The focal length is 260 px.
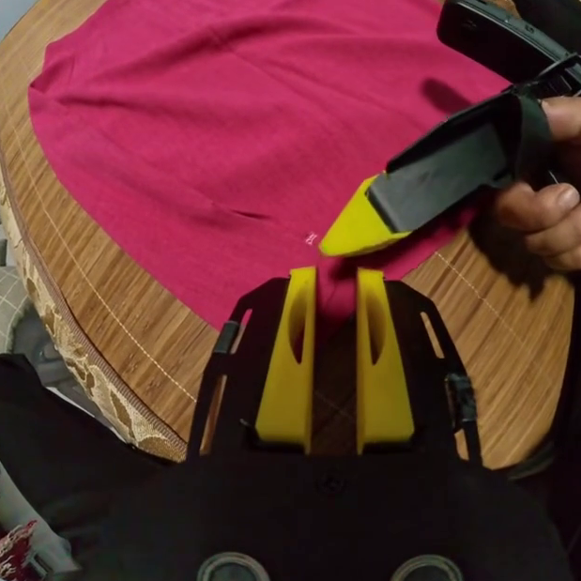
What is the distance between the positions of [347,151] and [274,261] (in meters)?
0.120

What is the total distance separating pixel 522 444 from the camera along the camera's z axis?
0.717 feet

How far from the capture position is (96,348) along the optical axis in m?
0.239

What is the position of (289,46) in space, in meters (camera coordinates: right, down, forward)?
(-0.012, -0.274, 0.223)

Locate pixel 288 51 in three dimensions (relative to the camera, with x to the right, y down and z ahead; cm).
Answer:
(-1.2, -26.6, 22.4)

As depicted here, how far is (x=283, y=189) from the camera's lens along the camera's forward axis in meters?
0.225

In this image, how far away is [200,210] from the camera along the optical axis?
231 millimetres

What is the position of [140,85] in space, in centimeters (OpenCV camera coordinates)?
(-19.1, -23.8, 23.4)

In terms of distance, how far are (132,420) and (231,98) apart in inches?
13.75

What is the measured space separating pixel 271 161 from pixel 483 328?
26.1 cm

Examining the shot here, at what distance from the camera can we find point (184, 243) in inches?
9.13

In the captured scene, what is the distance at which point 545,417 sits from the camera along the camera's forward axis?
0.216 m

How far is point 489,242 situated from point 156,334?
1.118ft

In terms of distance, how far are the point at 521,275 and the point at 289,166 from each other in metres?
0.267

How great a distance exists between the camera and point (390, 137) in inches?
8.33

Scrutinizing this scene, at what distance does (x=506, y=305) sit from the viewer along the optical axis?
215 mm

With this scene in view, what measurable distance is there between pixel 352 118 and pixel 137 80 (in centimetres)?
27.0

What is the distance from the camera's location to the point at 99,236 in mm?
244
